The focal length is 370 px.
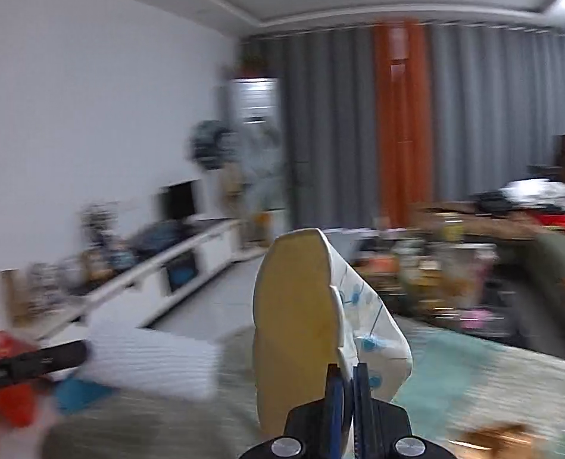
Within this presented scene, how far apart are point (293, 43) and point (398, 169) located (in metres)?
1.76

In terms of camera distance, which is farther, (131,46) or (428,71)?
(428,71)

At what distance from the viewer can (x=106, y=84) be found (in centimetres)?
218.3

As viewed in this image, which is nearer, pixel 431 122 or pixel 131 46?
pixel 131 46

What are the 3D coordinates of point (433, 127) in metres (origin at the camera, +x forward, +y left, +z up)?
(3.275, -1.423, 1.044)

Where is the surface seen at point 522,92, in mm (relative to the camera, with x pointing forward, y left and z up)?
(2849, -2247, 1452)

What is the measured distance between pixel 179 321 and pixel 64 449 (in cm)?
200.3

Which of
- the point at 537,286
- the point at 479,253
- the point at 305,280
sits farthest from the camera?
the point at 537,286

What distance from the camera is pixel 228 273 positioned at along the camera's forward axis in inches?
117.03

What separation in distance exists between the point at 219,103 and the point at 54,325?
2.72m

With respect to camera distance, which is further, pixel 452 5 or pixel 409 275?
pixel 452 5

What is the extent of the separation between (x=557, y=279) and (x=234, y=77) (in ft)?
11.70

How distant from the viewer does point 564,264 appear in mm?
1408

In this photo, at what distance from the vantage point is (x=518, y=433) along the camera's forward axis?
0.564ft

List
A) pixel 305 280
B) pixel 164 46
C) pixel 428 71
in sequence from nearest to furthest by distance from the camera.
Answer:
pixel 305 280 → pixel 164 46 → pixel 428 71

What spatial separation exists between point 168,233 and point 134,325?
79.2cm

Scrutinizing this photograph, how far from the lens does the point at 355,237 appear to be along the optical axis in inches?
138.39

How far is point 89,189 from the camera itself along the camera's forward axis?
2.10 meters

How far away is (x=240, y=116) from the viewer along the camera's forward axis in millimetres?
3426

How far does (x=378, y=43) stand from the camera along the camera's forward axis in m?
3.26

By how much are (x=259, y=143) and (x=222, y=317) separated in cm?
188.3

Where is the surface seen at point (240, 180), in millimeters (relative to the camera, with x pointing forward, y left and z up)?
(3458, 401, 466)

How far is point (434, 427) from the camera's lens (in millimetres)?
271
